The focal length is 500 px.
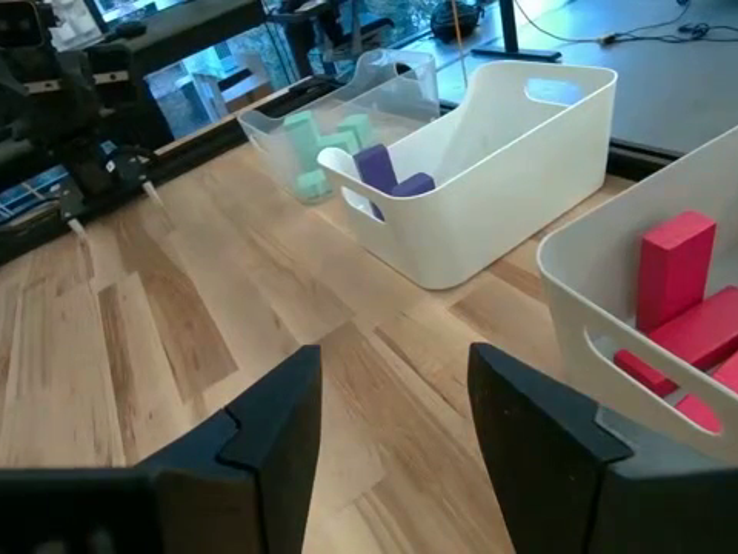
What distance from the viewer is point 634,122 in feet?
7.330

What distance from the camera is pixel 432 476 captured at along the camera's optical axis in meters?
0.243

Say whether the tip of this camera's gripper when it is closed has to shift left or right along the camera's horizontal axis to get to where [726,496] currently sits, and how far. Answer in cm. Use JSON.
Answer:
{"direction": "right", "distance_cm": 2.3}

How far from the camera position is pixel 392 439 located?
266 mm

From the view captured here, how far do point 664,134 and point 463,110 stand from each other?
204.1 cm

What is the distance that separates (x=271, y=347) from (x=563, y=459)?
303mm

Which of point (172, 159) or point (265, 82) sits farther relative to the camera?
point (265, 82)

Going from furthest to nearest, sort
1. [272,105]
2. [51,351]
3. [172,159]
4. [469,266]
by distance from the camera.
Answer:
[272,105], [172,159], [51,351], [469,266]

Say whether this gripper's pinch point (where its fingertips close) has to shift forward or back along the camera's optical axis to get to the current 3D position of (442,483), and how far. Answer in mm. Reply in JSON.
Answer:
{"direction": "forward", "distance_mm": 130}

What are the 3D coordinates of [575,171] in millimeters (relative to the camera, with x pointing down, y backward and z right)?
(-75, -361, 148)

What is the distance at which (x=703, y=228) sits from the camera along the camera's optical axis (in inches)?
9.10

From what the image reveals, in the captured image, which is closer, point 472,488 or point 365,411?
point 472,488

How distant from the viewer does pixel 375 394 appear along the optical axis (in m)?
0.294

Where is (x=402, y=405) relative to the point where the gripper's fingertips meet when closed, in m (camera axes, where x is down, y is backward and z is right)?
(0.054, -0.173, 0.011)

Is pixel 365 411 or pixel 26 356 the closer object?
pixel 365 411

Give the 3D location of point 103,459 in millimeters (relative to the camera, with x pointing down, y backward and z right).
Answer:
(117, -312, -170)

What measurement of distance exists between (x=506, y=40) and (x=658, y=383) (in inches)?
142.51

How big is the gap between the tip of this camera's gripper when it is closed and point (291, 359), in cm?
2.6

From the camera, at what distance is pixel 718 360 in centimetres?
24.2

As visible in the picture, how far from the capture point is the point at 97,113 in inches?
19.77

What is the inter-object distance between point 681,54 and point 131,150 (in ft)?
9.633

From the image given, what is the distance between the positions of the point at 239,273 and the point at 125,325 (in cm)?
10.9

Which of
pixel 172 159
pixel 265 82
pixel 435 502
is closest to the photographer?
pixel 435 502

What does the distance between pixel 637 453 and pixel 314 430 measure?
0.054 metres

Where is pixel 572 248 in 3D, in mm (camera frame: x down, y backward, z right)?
(-13, -238, 96)

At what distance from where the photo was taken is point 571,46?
10.363 ft

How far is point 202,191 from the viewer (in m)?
0.632
